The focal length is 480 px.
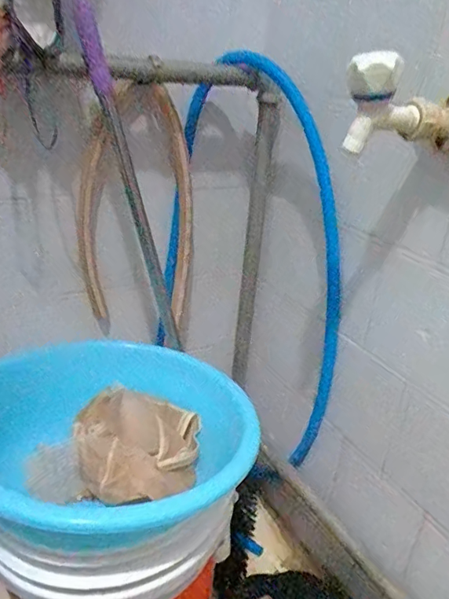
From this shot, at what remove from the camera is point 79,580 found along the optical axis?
1.505ft

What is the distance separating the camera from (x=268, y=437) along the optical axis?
89.6 centimetres

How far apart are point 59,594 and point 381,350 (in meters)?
0.46

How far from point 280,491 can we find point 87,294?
498mm

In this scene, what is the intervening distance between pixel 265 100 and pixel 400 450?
1.688ft

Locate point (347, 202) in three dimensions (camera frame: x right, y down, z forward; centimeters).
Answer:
(15.4, -12.2, 60.1)

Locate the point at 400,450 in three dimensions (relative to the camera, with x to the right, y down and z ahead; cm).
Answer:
(23.3, 20.0, 63.3)

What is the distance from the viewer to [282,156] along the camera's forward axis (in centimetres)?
72.3

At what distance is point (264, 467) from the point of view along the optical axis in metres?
0.91

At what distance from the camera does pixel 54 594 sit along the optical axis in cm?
47.1

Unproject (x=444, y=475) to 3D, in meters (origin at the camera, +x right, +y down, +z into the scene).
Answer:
(0.268, 0.214, 0.582)

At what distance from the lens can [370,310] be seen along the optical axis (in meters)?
0.62

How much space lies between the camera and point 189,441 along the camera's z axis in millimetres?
627

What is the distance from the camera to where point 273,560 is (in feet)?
2.79

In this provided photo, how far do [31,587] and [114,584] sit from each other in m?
0.09

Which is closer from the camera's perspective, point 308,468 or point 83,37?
point 83,37

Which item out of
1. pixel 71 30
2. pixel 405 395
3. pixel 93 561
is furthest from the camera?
pixel 405 395

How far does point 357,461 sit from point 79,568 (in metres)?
0.41

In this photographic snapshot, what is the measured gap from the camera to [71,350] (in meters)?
0.67

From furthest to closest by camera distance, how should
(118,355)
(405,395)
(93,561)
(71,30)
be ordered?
(118,355)
(405,395)
(71,30)
(93,561)

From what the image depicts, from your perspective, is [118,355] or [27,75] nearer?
[27,75]

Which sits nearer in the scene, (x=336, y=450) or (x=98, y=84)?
(x=98, y=84)

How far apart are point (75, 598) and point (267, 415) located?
18.75 inches
